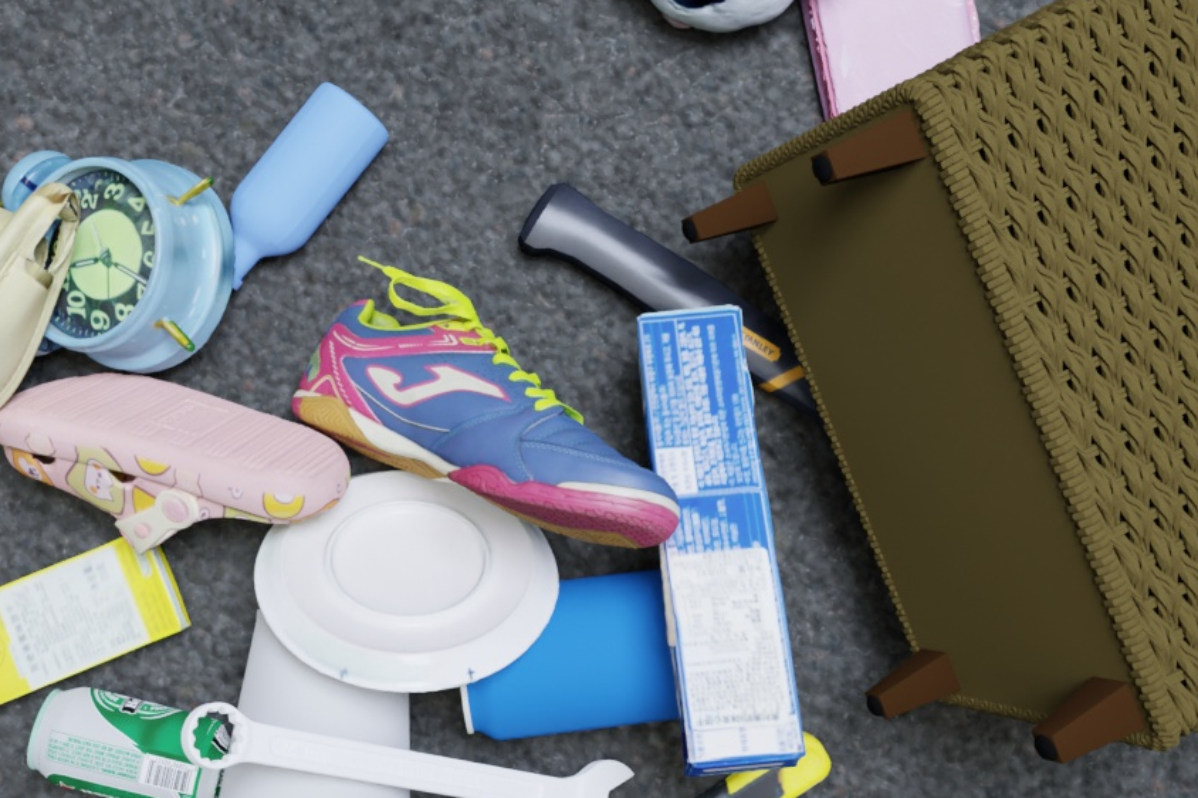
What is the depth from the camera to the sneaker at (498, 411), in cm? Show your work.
Opposite edges: (322, 335), (679, 514)
Actual size parallel to the image plane ≈ 19.9 cm
Size in the image = √((679 − 322)² + (514 − 335)²) = 399 px
Focal length ≈ 1300 px
Distance = focal length × actual size ÷ size in the image = 1300 × 19.9 ÷ 399 = 64.8 cm
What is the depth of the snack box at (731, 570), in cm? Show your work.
Opposite edges: (680, 309), (749, 770)
Actual size parallel to the image plane ≈ 23.0 cm
Size in the image = √((749 − 680)² + (770 − 309)²) = 466 px
Distance = focal length × actual size ÷ size in the image = 1300 × 23.0 ÷ 466 = 64.2 cm
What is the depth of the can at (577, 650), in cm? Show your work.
Opposite edges: (459, 692), (671, 665)
Actual size parallel to the image plane ≈ 11.4 cm
Size in the image = √((671 − 459)² + (692 − 665)²) = 214 px
Distance = focal length × actual size ÷ size in the image = 1300 × 11.4 ÷ 214 = 69.3 cm
